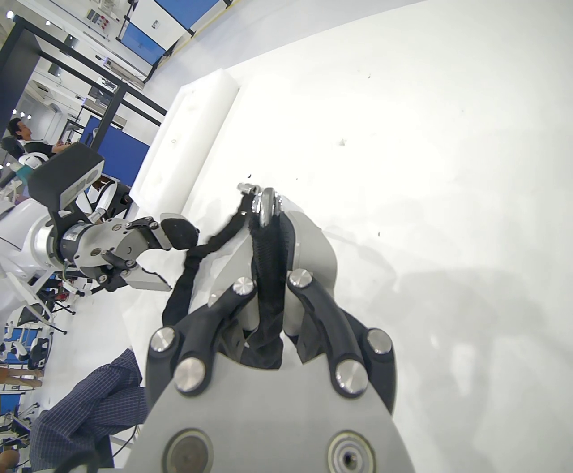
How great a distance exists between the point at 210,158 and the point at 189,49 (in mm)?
4242

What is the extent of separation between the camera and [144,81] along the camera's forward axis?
436.8 centimetres

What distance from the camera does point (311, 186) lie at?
0.756 ft

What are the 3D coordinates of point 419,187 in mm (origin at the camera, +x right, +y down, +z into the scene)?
(113, -34, 160)

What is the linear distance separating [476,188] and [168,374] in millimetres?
199

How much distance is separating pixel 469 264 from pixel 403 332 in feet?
0.203

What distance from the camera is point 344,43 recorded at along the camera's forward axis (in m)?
0.258

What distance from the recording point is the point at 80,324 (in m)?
2.699

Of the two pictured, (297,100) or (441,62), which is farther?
(297,100)

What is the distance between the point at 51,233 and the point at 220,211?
0.644ft

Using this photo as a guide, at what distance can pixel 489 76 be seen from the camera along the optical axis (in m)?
0.145

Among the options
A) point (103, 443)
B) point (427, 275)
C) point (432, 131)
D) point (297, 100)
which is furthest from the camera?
point (103, 443)

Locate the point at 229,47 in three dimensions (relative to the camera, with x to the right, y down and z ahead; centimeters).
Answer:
(-47.9, -201.5, 226.5)

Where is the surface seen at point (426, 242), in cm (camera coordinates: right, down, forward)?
(10.9, 0.9, 14.7)

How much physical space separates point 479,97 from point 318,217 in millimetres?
161

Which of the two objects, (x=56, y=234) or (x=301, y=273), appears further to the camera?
(x=56, y=234)

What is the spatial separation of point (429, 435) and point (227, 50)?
10.114ft

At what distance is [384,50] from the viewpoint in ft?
0.709

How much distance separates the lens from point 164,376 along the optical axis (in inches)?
2.41

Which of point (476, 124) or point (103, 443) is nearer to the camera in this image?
point (476, 124)

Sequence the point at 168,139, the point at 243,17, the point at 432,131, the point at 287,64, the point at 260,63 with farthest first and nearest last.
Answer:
the point at 243,17 > the point at 168,139 > the point at 260,63 > the point at 287,64 > the point at 432,131

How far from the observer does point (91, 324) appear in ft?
8.047

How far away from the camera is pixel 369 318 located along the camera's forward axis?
157 millimetres
